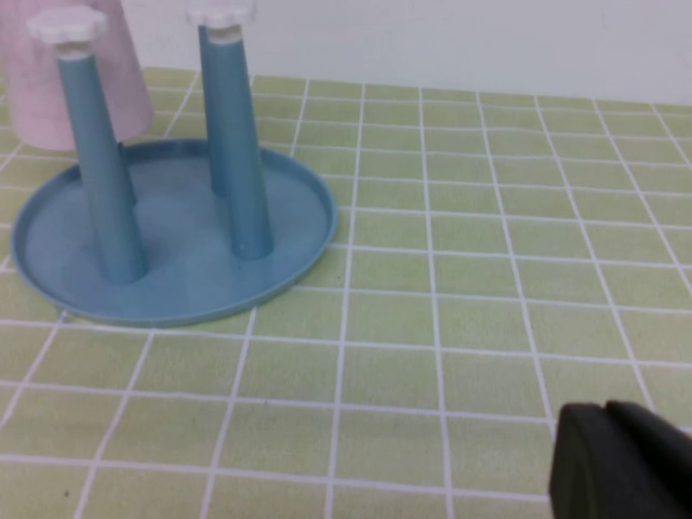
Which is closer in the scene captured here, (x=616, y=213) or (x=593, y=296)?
(x=593, y=296)

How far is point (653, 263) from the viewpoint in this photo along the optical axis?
1.348 feet

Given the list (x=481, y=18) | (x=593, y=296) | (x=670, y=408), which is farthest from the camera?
(x=481, y=18)

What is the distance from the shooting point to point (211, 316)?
34.9 centimetres

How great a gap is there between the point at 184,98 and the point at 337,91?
5.26 inches

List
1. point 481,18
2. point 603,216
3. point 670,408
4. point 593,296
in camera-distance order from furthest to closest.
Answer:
point 481,18
point 603,216
point 593,296
point 670,408

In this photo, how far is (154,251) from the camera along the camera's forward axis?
15.60 inches

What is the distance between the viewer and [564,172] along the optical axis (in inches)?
19.33

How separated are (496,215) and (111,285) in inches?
9.85

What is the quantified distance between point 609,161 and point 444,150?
12.5 cm

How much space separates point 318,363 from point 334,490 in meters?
0.071

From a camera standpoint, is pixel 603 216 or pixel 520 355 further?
pixel 603 216

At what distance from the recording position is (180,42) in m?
0.590

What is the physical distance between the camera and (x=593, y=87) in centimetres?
58.5

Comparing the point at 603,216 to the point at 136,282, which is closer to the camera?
the point at 136,282

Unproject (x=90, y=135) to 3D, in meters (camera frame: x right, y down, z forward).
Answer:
(-0.120, -0.064, 0.318)

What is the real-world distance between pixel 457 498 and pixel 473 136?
0.326m

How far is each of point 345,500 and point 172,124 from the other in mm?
355

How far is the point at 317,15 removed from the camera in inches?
22.17

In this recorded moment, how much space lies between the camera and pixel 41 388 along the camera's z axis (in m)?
0.315

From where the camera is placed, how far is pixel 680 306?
38.1cm

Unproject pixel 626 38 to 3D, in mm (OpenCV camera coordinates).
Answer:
(243, -194, 555)

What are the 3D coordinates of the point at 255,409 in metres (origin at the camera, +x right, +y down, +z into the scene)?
(-0.039, 0.067, 0.311)
